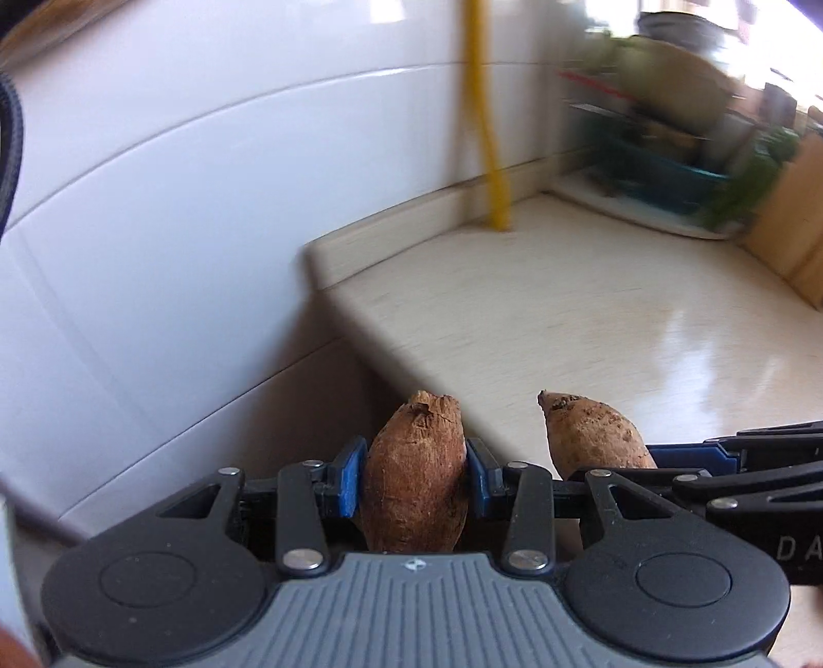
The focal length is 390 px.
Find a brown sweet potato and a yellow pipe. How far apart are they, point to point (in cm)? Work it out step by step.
Brown sweet potato: at (415, 495), depth: about 10.0 cm
Yellow pipe: at (476, 29), depth: about 23.6 cm
Gap across the image: about 31.7 cm
Depth gap = 23.6 - 10.0 = 13.6 cm
Distance = sqrt(gap across the image^2 + depth gap^2) = sqrt(31.7^2 + 13.6^2) = 34.5 cm
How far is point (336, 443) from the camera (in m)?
0.46
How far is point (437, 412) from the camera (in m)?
0.12
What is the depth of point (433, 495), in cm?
10.2
